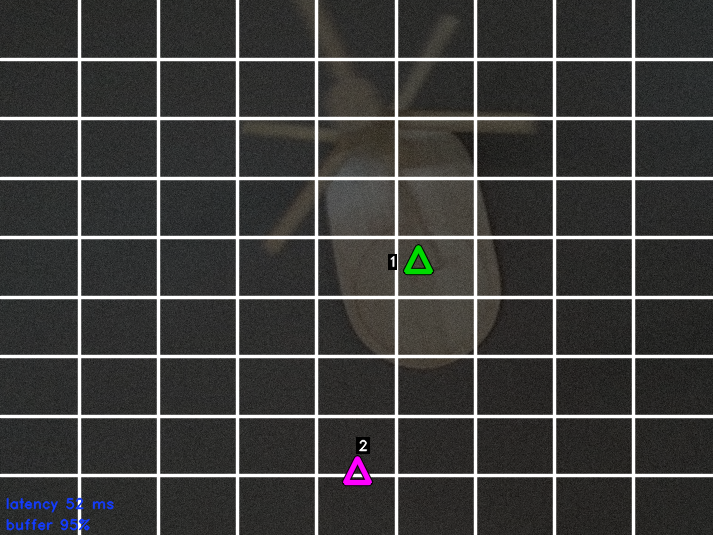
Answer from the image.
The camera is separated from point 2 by 26 inches.
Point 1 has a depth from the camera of 25 inches.
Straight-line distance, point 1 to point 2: 8 inches.
